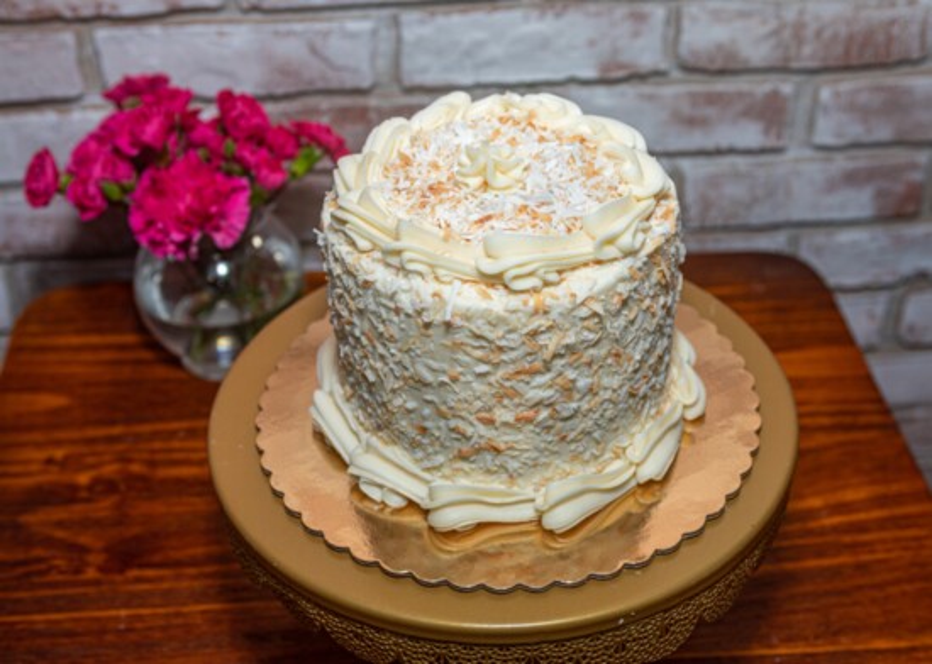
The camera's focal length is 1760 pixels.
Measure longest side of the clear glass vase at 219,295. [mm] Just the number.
107
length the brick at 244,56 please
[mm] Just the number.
177
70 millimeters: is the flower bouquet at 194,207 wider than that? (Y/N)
Y
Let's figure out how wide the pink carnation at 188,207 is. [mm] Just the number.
70
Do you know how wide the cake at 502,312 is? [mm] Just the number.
163
